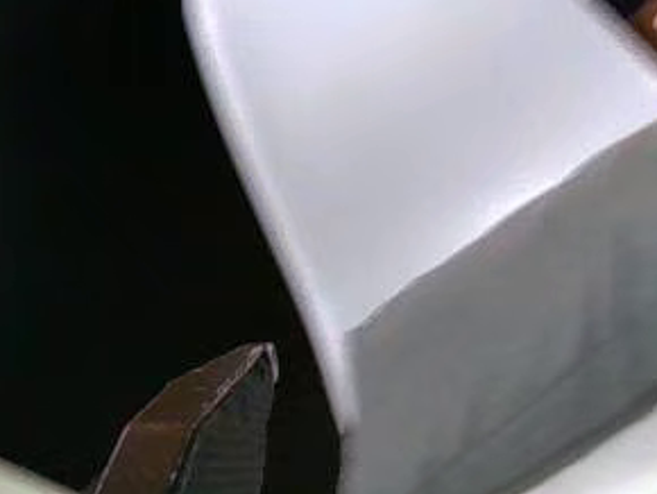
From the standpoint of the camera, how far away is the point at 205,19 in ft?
2.911

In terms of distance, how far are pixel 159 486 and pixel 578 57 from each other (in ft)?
2.742

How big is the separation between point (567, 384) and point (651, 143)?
0.659 feet

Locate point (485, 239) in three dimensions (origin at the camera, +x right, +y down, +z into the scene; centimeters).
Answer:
(13.1, -0.7, 75.2)

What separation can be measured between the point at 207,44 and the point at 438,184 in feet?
0.829

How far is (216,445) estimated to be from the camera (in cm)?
9.0

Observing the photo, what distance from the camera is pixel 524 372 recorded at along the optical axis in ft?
1.995

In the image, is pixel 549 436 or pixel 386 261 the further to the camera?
pixel 386 261

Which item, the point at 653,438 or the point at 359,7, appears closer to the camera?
the point at 653,438

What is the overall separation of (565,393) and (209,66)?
472 millimetres

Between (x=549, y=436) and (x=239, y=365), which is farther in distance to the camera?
(x=549, y=436)

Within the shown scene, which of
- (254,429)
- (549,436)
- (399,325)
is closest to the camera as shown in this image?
(254,429)

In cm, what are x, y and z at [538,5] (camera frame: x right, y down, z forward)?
(19.8, -22.9, 85.2)

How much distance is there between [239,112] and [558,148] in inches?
12.00

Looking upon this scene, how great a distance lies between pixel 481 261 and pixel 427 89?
22.6 cm

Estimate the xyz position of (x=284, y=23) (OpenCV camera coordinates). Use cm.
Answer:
(-3.9, -21.1, 88.5)

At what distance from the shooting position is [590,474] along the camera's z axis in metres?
0.637

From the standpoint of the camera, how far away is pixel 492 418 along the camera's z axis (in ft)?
2.010

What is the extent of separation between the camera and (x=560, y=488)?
25.29 inches

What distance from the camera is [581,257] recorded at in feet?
2.059

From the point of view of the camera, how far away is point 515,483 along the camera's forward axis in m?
0.638

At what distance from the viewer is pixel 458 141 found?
884 mm

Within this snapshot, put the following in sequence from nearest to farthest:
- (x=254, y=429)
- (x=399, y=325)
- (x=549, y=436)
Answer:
(x=254, y=429) → (x=549, y=436) → (x=399, y=325)
